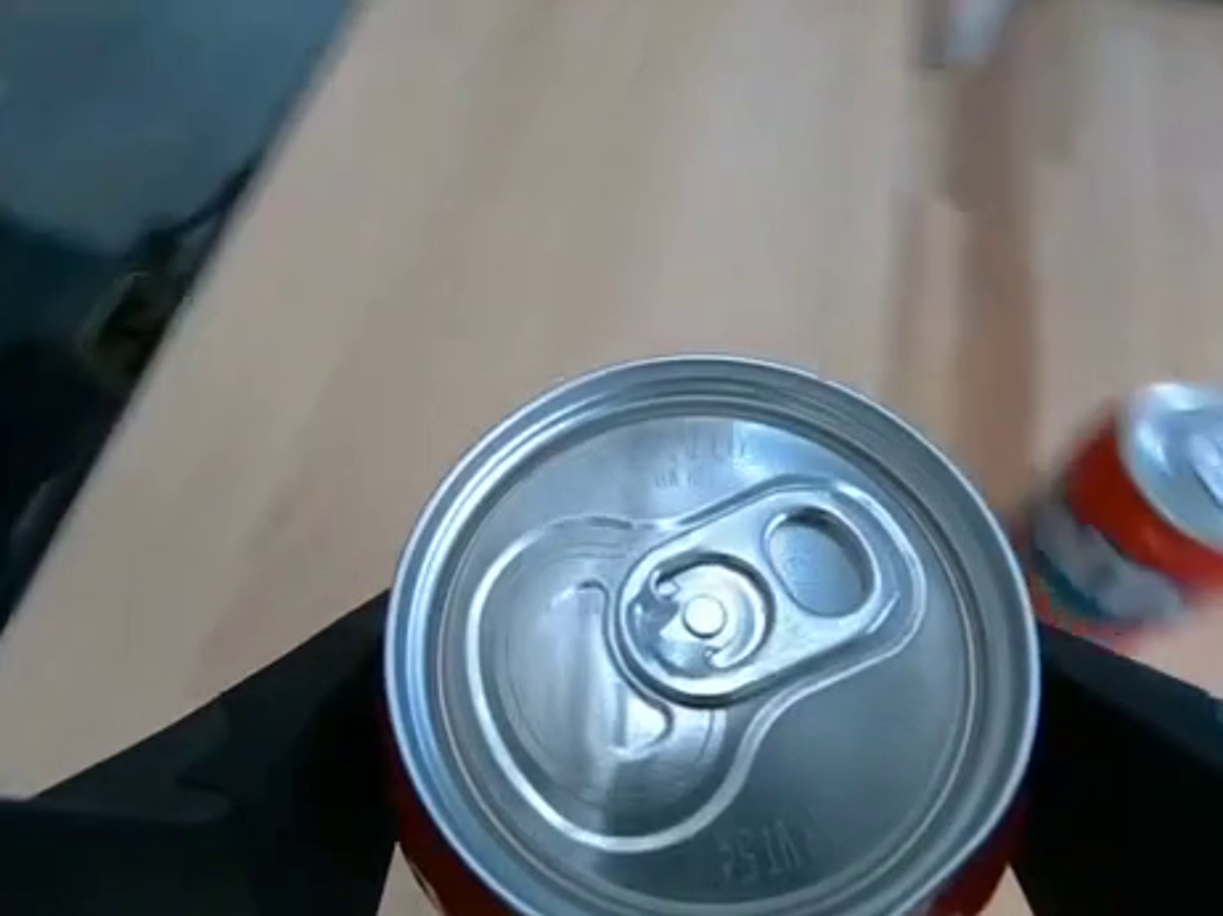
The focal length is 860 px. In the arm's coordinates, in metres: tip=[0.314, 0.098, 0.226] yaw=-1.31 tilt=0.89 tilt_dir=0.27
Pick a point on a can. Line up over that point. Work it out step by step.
Can: pixel (708, 665)
Where the gripper would land: (704, 623)
Gap right in the image ≈ -0.003 m
Gap up in the image ≈ -0.017 m
Image right, in the arm's axes = (cos(yaw), sin(yaw)) = (cos(-1.31), sin(-1.31)) = (0.258, -0.966)
Image up, in the arm's axes = (-sin(yaw), cos(yaw)) = (0.966, 0.258)
Move = gap right * image right + gap up * image up = -0.003 * (0.258, -0.966) + (-0.017) * (0.966, 0.258) = (-0.017, -0.001) m
New position = tip + move = (0.314, 0.098) + (-0.017, -0.001) = (0.297, 0.097) m
Length of the move = sqrt((-0.017)^2 + (-0.001)^2) = 0.017 m
Lined up before moving (within 0.02 m)? 0.017 < 0.02, so yes
